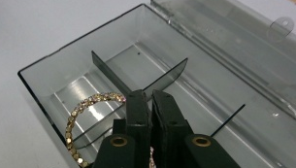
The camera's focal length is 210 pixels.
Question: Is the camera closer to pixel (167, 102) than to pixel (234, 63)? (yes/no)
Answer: yes

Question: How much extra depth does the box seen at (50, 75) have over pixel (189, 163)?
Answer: about 10.1 cm

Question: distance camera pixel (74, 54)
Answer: about 17.1 cm

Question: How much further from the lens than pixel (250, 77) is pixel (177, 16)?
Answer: about 3.0 cm

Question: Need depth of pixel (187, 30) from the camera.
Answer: about 17.6 cm

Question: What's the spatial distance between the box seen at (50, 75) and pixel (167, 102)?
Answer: about 11.5 cm

